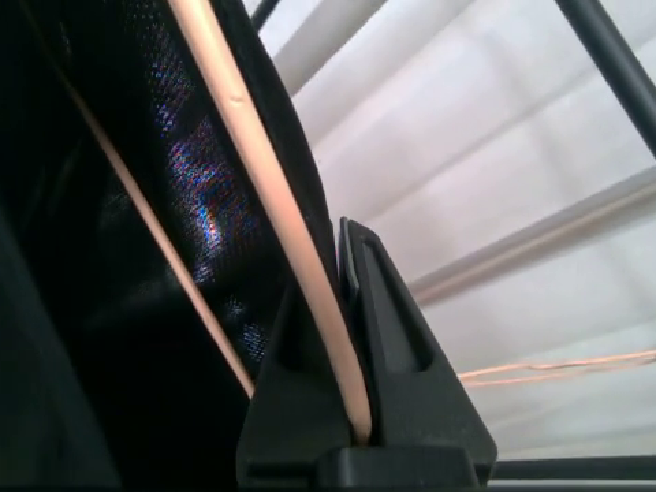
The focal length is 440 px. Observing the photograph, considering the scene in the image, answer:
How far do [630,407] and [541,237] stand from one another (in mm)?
323

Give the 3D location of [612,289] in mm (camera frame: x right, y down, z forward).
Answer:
(469, 71, 750)

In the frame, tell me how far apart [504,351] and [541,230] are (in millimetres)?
265

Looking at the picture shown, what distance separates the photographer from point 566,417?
85.0 cm

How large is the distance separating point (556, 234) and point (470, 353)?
31.7 centimetres

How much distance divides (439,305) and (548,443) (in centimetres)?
33.5

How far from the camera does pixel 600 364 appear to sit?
0.784 m

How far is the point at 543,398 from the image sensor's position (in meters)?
0.872

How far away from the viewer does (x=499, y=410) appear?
3.046 feet

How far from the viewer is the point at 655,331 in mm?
725

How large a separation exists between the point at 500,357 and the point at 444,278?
0.194 m

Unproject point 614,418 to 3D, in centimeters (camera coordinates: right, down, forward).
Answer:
(50.1, 30.4, 79.5)

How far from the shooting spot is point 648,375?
0.746m

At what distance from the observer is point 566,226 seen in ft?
2.536

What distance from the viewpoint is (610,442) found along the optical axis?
2.639 feet

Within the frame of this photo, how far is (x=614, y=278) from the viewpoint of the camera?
0.744 metres

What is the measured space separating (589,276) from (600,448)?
31.6 centimetres

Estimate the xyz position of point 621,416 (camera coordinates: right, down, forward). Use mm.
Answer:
(507, 295, 786)
